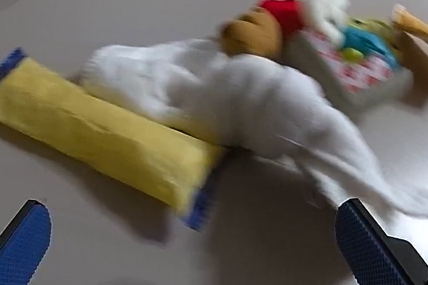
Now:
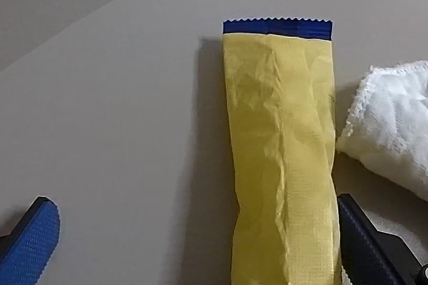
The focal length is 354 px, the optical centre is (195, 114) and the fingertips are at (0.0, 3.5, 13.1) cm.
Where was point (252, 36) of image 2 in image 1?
[28, 61]
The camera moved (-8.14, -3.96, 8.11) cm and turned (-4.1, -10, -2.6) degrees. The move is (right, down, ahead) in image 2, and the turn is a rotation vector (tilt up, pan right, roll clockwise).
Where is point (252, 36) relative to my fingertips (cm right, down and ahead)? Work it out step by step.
In image 1: (28, 61)
Lens distortion: too large to triangulate
Depth ≈ 14.4 cm
Right of the camera ≈ 2.4 cm
Down from the camera ≈ -3.3 cm
Offset = (right, down, depth) − fingertips = (2.4, -3.3, 14.4) − (0.0, 3.5, 13.1) = (2.4, -6.8, 1.3) cm
Between the fingers? no
